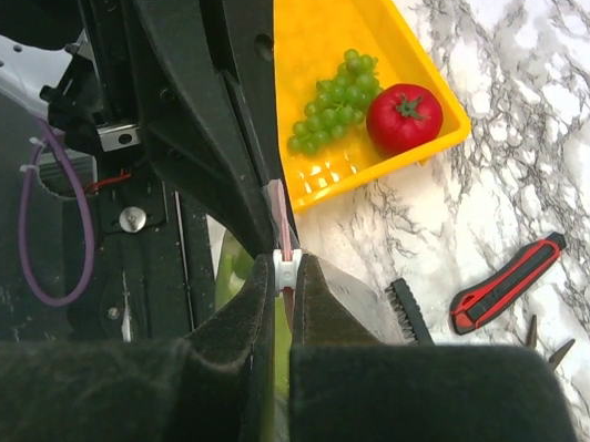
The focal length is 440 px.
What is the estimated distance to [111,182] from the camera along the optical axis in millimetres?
493

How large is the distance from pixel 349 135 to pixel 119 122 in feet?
1.15

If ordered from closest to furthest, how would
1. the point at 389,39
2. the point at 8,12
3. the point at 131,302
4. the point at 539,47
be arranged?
the point at 8,12
the point at 131,302
the point at 389,39
the point at 539,47

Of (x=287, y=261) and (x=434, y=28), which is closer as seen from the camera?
(x=287, y=261)

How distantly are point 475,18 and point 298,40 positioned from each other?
0.24 metres

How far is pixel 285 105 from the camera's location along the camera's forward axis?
52.4 cm

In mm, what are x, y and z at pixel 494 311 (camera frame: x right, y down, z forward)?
(203, 93, 438)

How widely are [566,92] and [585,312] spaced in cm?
27.3

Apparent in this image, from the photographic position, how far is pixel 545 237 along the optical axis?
0.47 meters

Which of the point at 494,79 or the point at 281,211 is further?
the point at 494,79

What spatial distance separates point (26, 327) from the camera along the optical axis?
45.7 cm

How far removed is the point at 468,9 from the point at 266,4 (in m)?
0.53

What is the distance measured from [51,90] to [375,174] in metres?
0.30

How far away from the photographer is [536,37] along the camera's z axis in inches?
21.75

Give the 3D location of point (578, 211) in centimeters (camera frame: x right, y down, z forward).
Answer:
(32.5, -1.1, 48.4)

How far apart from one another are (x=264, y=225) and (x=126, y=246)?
364 mm

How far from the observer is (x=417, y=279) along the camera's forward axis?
46.5 cm

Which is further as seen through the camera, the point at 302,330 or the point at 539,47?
the point at 539,47

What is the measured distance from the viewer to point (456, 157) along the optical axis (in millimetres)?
504

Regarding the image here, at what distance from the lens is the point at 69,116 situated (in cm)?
37.2

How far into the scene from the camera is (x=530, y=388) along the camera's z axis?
31mm

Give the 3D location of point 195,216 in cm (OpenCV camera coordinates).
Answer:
(-11.1, -0.5, 49.5)

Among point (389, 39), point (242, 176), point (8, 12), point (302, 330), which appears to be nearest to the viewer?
point (302, 330)
